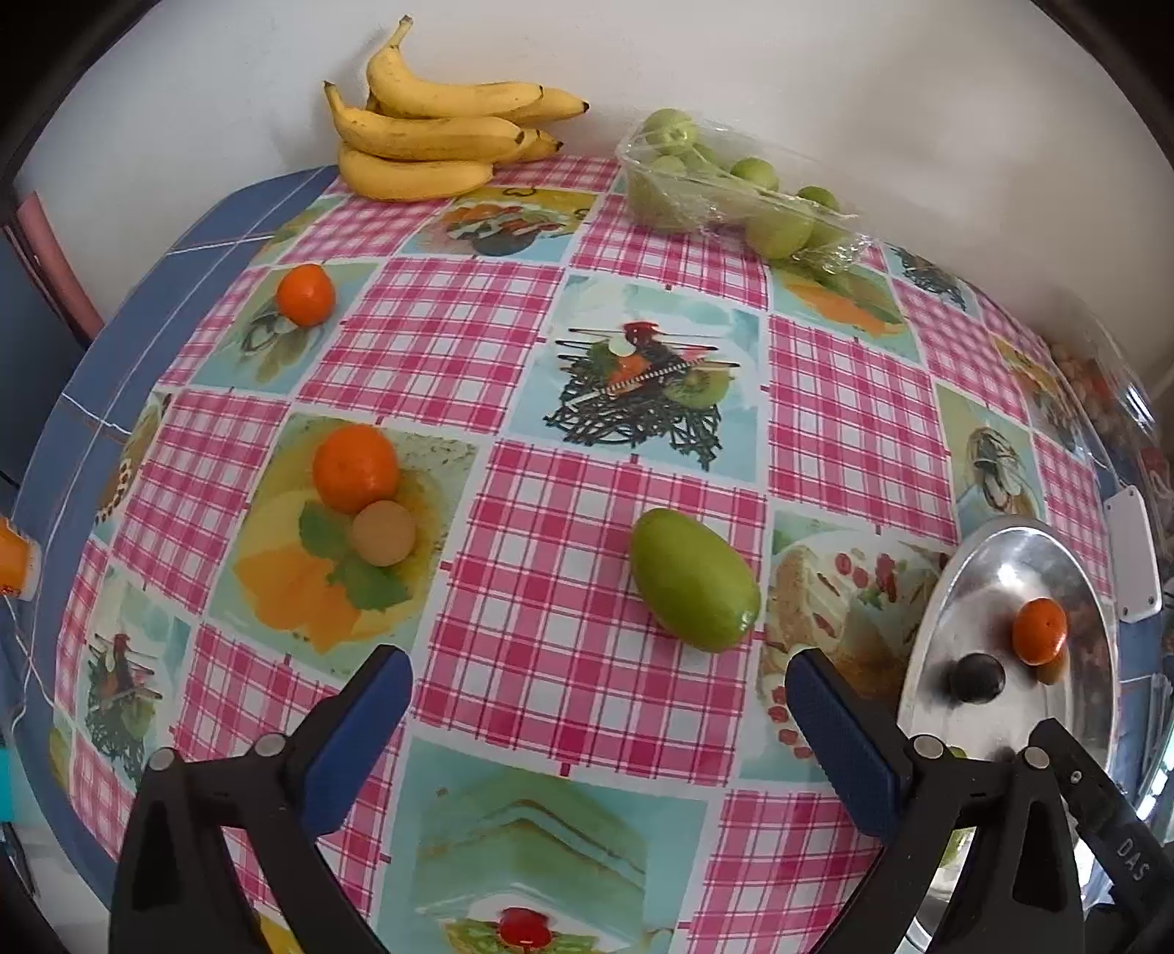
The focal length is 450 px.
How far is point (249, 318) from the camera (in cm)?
22.9
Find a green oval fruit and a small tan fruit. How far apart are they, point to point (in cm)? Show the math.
Green oval fruit: at (694, 579), depth ~ 14.3 cm
Small tan fruit: at (382, 533), depth ~ 15.6 cm
Gap in the image plane ~ 11.3 cm
Depth gap = 15.6 - 14.3 = 1.3 cm
Distance = sqrt(gap in the image plane**2 + depth gap**2) = sqrt(11.3**2 + 1.3**2) = 11.4 cm
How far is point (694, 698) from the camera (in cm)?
15.7
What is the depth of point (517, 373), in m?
0.21
